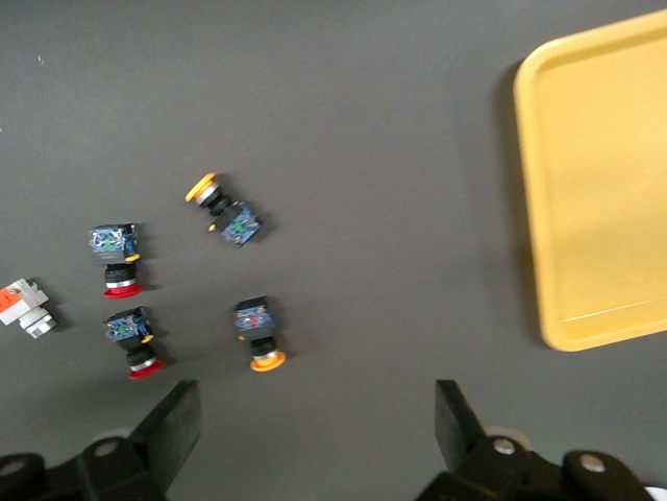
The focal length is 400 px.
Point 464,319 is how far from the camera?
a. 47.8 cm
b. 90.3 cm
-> a
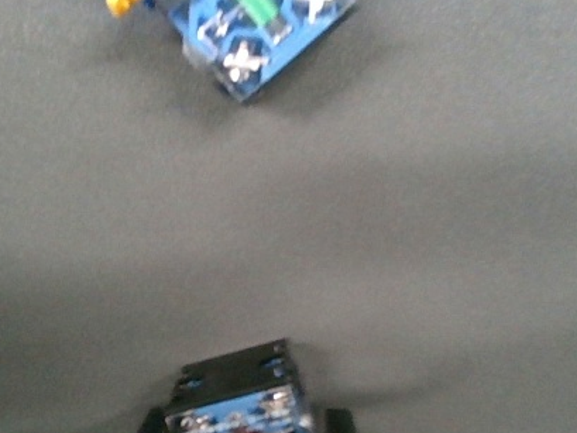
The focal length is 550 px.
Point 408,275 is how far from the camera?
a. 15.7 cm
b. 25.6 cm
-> a
